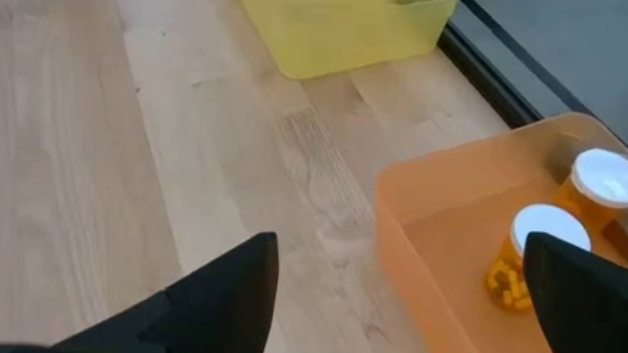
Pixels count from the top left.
point (86, 151) z distance from camera ... 0.377m.
point (503, 281) z distance from camera ... 0.300m.
point (503, 274) z distance from camera ... 0.303m.
point (86, 2) z distance from camera ... 0.504m.
point (434, 259) z distance from camera ... 0.323m.
point (489, 164) z distance from camera ... 0.327m.
